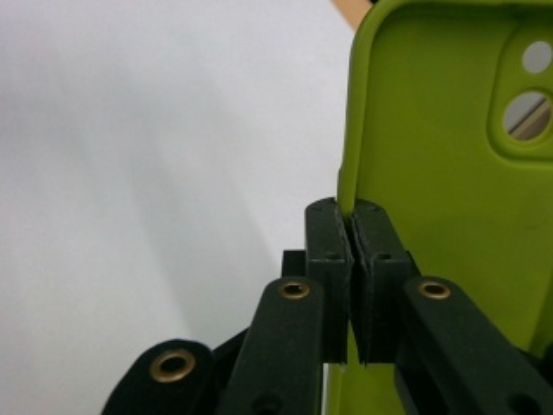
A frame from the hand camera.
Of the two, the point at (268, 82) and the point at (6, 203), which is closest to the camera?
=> Of the point at (268, 82) and the point at (6, 203), the one in front from the camera's view is the point at (6, 203).
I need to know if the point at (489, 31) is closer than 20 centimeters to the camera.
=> yes
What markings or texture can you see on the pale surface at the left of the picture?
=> It looks plain and white, with only soft grey shadows across it.
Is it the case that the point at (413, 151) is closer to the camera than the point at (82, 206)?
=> yes
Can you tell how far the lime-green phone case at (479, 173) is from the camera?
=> The depth of the lime-green phone case at (479, 173) is 9.8 centimeters.
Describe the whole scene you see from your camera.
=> Your black gripper fingers reach up from the bottom of the view, with their tips at the edge of a lime-green phone case on the right. The left side is a mostly plain, pale white surface with soft shadows. A bit of light brown shows at the top, next to the case.
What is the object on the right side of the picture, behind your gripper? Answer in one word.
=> Case
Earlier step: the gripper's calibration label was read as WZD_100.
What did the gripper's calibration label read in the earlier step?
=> It read WZD_100.
